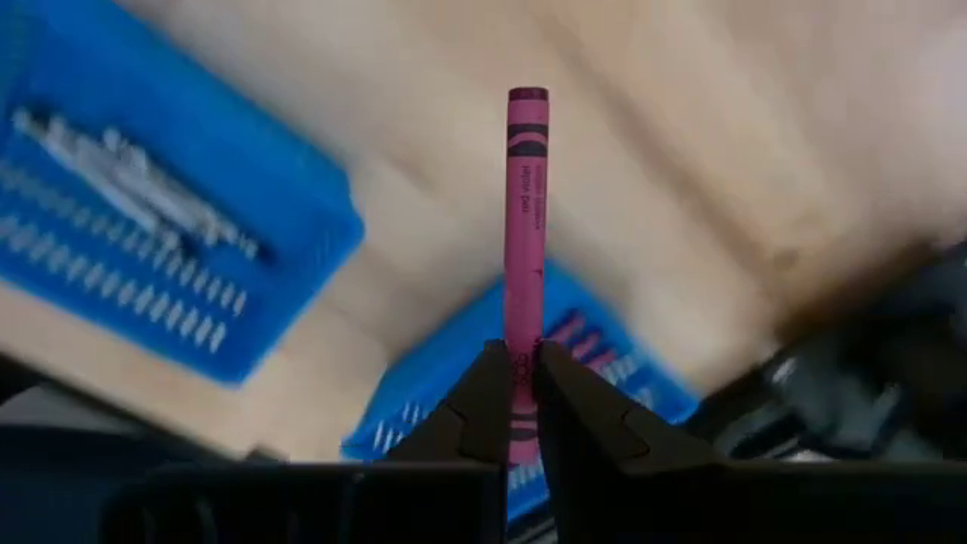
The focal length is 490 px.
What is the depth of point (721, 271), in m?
0.267
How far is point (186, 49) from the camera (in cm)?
19.9
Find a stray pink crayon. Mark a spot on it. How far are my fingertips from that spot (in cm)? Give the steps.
Where the fingertips would meet: at (527, 359), depth ≈ 10.9 cm
Stray pink crayon: at (529, 106), depth ≈ 9.3 cm
Forward = object depth − fingertip depth = 9.3 − 10.9 = -1.6 cm
Right of the fingertips ≈ -0.1 cm
Down from the fingertips ≈ -5.1 cm
Total distance = √(forward² + right² + down²) = √((-1.6)² + (-0.1)² + (-5.1)²) = 5.3 cm
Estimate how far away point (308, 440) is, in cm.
33.7
